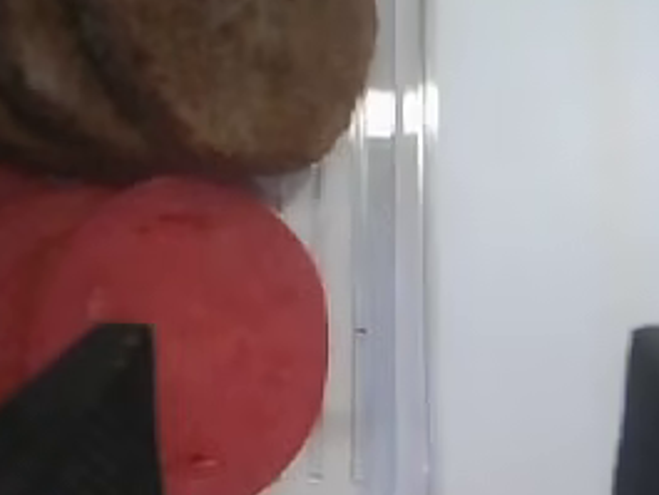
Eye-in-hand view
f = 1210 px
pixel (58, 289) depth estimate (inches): 11.1
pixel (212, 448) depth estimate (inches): 11.8
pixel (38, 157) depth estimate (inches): 11.5
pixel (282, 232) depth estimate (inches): 12.5
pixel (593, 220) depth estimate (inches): 13.1
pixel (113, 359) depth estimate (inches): 4.3
